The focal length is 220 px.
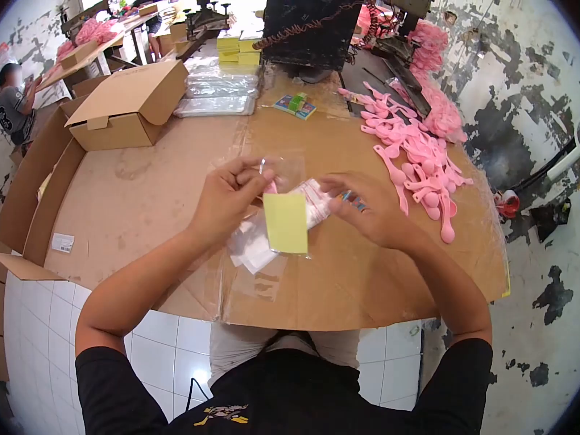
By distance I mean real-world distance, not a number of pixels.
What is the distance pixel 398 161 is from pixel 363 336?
1.041 meters

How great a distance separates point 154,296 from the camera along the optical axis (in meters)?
0.262

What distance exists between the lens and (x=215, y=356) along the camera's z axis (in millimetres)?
481

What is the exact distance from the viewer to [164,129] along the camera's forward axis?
435mm

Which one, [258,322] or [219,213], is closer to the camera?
[219,213]

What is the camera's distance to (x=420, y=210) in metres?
0.427

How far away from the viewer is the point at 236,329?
1.583 feet

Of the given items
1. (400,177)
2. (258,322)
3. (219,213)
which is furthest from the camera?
(400,177)

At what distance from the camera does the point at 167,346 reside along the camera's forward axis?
0.916m

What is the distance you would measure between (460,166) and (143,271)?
79.6cm

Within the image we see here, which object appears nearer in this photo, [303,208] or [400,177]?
[303,208]

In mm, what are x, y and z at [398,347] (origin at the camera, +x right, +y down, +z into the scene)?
(654, 777, 1059)

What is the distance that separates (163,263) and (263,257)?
156mm

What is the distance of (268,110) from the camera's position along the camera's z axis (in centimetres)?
49.5

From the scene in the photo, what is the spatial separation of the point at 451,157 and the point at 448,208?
252 mm

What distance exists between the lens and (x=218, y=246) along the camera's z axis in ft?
1.112

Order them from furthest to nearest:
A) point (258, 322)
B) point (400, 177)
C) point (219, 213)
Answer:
point (400, 177) > point (258, 322) > point (219, 213)

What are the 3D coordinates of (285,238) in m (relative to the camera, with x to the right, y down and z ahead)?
(-0.006, 0.030, 0.319)

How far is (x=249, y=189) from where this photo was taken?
0.277 metres

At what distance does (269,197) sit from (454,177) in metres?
0.497

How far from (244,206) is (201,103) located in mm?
388

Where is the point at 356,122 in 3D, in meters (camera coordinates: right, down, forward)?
(0.172, -0.242, 0.519)
